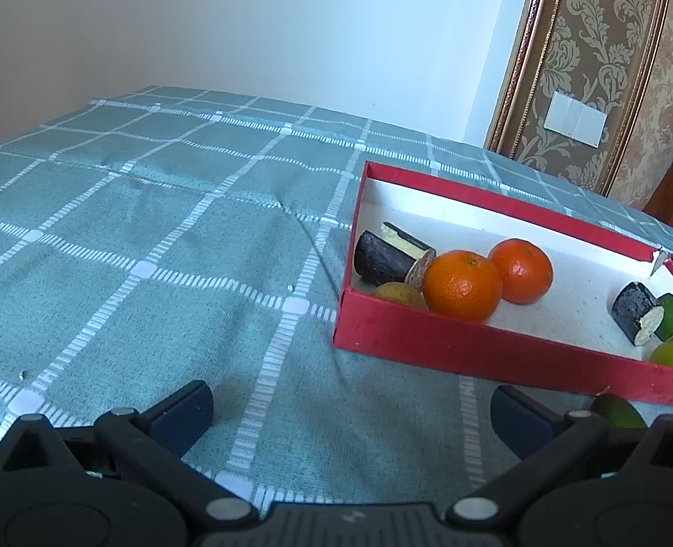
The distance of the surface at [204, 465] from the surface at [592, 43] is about one hundred centimetres.
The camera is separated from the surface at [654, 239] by forty-nine centimetres.
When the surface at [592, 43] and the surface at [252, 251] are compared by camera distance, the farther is the surface at [592, 43].
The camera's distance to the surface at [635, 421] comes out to fifteen centimetres.
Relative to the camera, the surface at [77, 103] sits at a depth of seventy-two centimetres.
